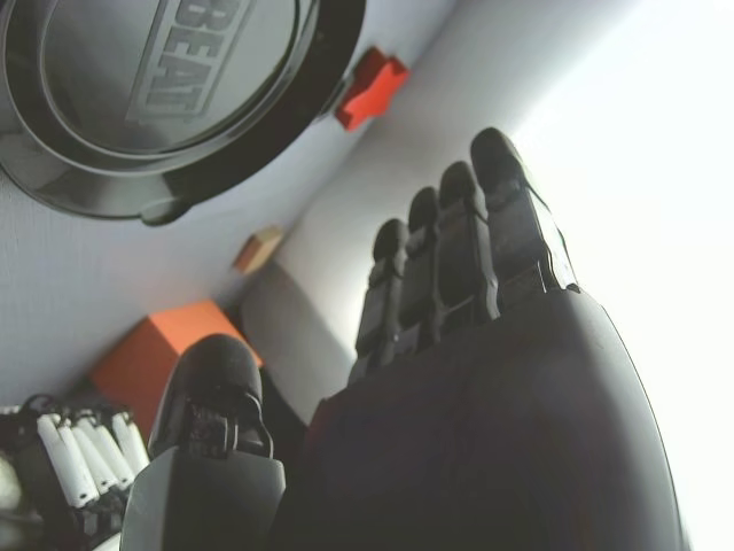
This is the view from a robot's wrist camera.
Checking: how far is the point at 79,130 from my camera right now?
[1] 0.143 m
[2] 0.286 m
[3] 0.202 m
1
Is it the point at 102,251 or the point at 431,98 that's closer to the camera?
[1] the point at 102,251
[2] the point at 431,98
1
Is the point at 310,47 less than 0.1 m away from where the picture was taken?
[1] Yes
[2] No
2
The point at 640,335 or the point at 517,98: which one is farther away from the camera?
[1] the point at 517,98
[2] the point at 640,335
2
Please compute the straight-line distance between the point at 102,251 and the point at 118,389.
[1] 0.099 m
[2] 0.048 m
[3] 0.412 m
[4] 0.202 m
4
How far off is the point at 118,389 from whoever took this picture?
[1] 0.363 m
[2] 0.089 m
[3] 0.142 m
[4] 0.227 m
1
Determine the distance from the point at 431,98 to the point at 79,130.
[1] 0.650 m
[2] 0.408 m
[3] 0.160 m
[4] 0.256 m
4
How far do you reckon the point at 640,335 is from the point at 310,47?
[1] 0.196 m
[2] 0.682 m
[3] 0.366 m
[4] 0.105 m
3
